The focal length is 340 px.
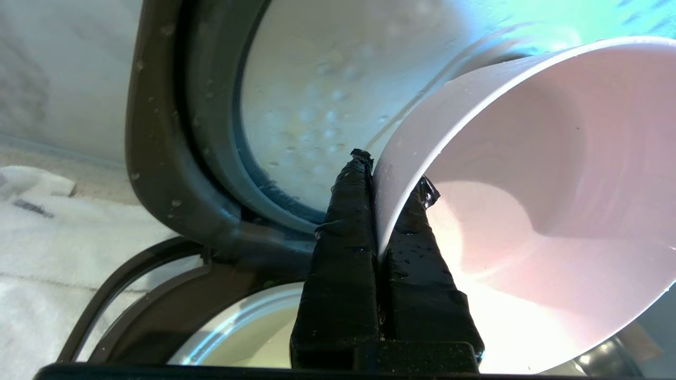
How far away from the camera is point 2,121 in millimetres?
284

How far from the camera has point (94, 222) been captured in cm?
34.1

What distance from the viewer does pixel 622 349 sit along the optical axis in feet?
1.993

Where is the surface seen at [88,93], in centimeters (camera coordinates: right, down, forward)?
(-21.2, -8.8, 28.7)

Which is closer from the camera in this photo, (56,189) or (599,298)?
(599,298)

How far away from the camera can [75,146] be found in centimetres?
31.4

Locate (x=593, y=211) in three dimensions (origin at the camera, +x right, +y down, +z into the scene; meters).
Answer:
(0.122, 0.007, 0.160)

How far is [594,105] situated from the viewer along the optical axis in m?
0.140

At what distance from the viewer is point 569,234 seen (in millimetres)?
167

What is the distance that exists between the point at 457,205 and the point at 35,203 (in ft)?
1.224

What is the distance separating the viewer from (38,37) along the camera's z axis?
25.3 centimetres

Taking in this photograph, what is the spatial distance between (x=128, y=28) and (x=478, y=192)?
0.933 ft

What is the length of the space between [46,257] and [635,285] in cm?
41.0

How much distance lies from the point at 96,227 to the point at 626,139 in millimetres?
418

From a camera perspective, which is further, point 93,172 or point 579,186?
point 93,172

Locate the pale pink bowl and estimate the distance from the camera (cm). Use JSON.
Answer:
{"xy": [527, 174], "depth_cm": 16.7}

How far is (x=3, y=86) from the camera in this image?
268 millimetres
